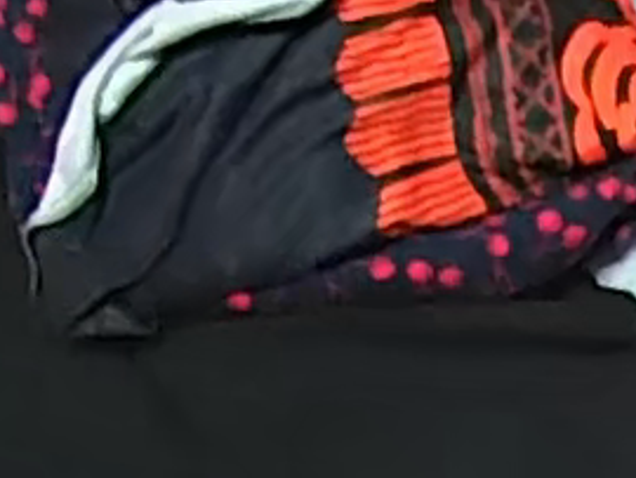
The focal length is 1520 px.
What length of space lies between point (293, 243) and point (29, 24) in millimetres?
161

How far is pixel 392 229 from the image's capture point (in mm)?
648

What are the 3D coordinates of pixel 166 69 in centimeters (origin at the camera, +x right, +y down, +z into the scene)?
(-6.4, -7.1, 64.0)

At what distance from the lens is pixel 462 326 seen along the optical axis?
0.658m

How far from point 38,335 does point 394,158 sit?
179mm

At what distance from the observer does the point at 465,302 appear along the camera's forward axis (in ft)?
2.151

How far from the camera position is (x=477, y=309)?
0.655 m

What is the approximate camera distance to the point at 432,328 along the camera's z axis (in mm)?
662

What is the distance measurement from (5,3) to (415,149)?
0.202m

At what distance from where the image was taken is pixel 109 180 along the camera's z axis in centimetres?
64.9

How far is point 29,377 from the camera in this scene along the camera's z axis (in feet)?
2.254

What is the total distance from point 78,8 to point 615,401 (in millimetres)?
287

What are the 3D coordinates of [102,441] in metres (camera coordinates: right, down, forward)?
(-0.095, 0.089, 0.681)

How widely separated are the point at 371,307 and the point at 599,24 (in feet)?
0.517

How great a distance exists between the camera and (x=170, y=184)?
2.119 ft

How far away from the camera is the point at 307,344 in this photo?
66.9cm

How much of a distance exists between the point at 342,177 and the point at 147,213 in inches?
3.31

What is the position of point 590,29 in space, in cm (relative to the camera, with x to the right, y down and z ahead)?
(11.7, -9.0, 64.5)
